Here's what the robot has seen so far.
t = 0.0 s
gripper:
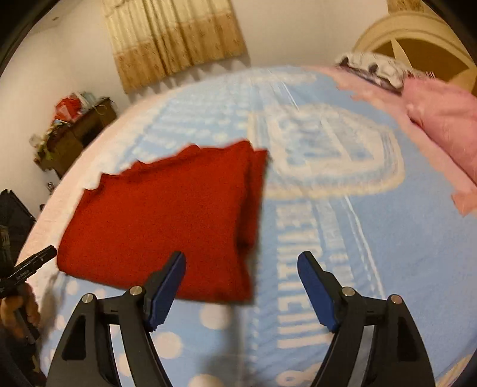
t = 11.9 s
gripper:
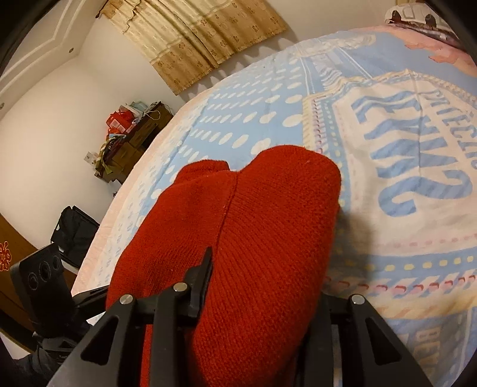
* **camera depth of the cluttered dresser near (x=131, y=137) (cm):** 168.0
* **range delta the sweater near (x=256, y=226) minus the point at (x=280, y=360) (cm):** 3.7
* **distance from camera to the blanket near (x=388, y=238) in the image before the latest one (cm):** 14.8
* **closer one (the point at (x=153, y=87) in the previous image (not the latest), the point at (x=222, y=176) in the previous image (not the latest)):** point at (x=222, y=176) in the previous image (not the latest)
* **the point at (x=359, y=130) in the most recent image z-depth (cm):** 14.6
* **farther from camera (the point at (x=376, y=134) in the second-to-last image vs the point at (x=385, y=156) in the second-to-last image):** point at (x=376, y=134) in the second-to-last image
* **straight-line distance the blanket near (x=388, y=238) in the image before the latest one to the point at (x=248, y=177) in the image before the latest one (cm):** 19.4
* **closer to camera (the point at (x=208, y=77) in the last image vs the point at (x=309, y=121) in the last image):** point at (x=309, y=121) in the last image
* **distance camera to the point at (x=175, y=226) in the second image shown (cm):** 15.5
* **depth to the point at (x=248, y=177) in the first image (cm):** 24.8
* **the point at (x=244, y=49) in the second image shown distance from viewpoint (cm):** 133.6
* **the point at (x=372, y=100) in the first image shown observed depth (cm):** 38.8
